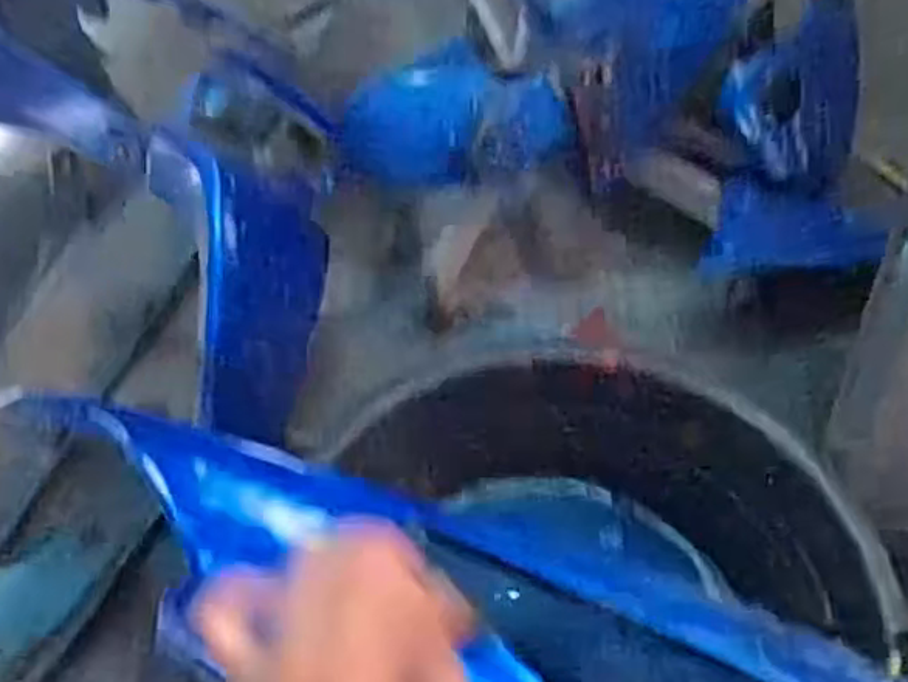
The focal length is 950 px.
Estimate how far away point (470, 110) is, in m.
0.738
